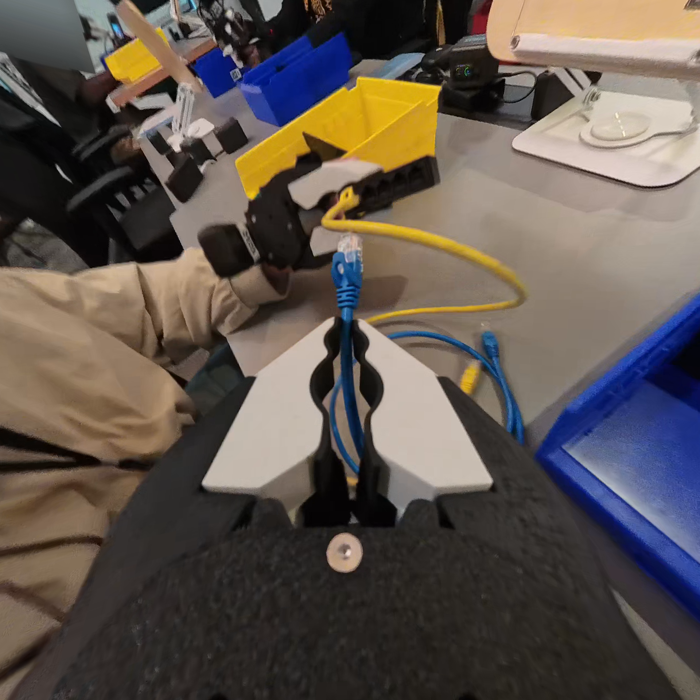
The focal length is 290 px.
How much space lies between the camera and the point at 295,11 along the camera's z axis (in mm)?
1123

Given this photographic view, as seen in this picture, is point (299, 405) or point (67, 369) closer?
point (299, 405)

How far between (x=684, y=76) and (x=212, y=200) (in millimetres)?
793

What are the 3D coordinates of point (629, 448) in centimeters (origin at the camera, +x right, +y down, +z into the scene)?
(21.6, 7.6, 22.7)

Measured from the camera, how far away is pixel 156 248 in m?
1.140

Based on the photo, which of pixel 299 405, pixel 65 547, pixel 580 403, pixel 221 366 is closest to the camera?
pixel 299 405

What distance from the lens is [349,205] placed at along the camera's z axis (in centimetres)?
25.1

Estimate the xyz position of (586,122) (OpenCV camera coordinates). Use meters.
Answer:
(0.348, -0.335, 0.433)

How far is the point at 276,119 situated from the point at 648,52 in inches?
33.21

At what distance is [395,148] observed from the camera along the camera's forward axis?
440 millimetres

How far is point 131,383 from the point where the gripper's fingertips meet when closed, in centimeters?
34.8

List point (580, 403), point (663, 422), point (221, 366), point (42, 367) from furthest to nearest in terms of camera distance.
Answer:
1. point (221, 366)
2. point (42, 367)
3. point (663, 422)
4. point (580, 403)

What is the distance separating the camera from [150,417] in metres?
0.351

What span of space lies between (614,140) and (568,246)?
0.643ft

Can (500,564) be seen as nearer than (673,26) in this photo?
Yes

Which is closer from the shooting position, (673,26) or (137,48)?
(673,26)

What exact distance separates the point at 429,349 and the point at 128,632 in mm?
312

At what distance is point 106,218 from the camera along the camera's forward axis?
0.981m

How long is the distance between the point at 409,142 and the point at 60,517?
611 mm

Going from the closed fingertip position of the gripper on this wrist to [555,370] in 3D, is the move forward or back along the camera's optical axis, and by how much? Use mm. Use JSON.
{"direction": "forward", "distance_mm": 122}

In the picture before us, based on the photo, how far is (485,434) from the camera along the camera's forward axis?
7.6 centimetres

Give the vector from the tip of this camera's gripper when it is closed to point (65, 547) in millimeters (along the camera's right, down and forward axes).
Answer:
(-246, 186, 103)

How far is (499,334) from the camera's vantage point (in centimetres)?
31.0

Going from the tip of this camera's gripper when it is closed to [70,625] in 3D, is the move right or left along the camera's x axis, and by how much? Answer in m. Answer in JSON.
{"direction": "left", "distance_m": 0.042}

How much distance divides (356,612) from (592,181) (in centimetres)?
52.3

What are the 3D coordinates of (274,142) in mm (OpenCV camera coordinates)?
(-135, -370, 524)

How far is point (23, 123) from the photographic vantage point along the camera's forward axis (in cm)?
127.4
